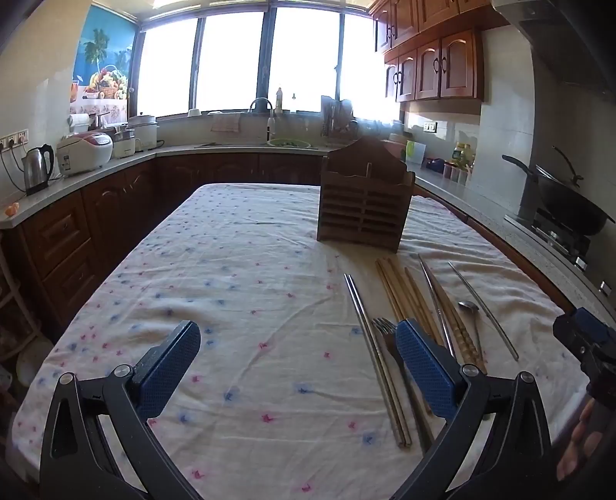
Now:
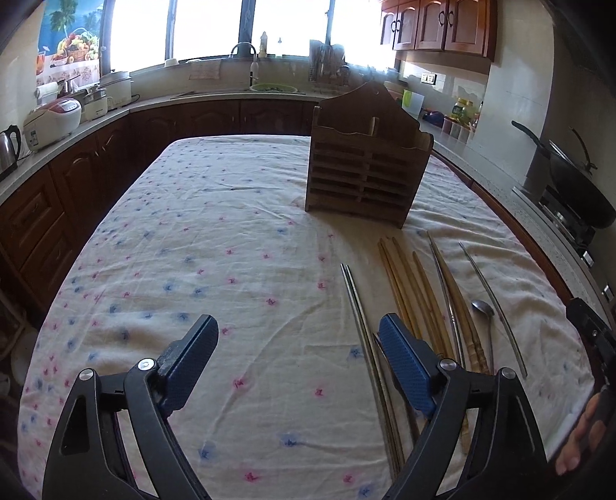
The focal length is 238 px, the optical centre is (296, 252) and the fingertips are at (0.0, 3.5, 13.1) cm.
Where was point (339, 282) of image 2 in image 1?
[343, 285]
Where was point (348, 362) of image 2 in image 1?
[350, 336]
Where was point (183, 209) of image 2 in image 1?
[217, 234]
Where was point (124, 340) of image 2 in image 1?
[168, 316]
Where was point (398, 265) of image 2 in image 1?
[392, 277]
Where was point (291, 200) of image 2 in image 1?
[306, 232]
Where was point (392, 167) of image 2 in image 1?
[385, 201]
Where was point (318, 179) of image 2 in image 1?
[327, 214]
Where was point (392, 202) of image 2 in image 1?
[386, 230]
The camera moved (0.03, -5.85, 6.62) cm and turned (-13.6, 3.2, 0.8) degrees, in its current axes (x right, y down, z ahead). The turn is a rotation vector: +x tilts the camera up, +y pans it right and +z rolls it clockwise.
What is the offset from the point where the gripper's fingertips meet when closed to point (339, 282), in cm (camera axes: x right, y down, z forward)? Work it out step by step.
Same point in image 1: (343, 285)
Lens distortion: small
Without the rotation = (343, 285) rotated by (13.6, -3.2, -0.8) degrees = (329, 228)
Disparity in y = 228 − 282 = -54 px
Pixels from centre = 228 − 252 = -24 px
Depth = (focal length × move down − pixels from centre × move ahead) / disparity = (238 × (-5.85) − (-24) × 6.62) / (-54) = (-1392.3 − (-158.88)) / (-54) = -1233.42 / (-54) = 22.8 cm
Right of the camera = (x − centre x) × depth / focal length = (339 − 296) × 22.8 / 238 = 4.1 cm
Down from the camera = (y − centre y) × depth / focal length = (282 − 252) × 22.8 / 238 = 2.9 cm
Offset = (right, down, depth) − fingertips = (4.1, 2.9, 22.8) − (0.0, 3.5, 13.1) = (4.1, -0.6, 9.7) cm
Between the fingers? no
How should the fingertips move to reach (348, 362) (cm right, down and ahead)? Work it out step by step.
Same point in image 1: (350, 336)
Lens distortion: small
Without the rotation = (350, 336) rotated by (13.6, -3.2, -0.8) degrees = (334, 275)
Disparity in y = 275 − 362 = -87 px
Pixels from centre = 275 − 252 = 23 px
Depth = (focal length × move down − pixels from centre × move ahead) / disparity = (238 × (-5.85) − 23 × 6.62) / (-87) = (-1392.3 − 152.26) / (-87) = -1544.56 / (-87) = 17.8 cm
Right of the camera ≈ 4.2 cm
Down from the camera ≈ 9.1 cm
Offset = (right, down, depth) − fingertips = (4.2, 9.1, 17.8) − (0.0, 3.5, 13.1) = (4.2, 5.6, 4.7) cm
Between the fingers? no
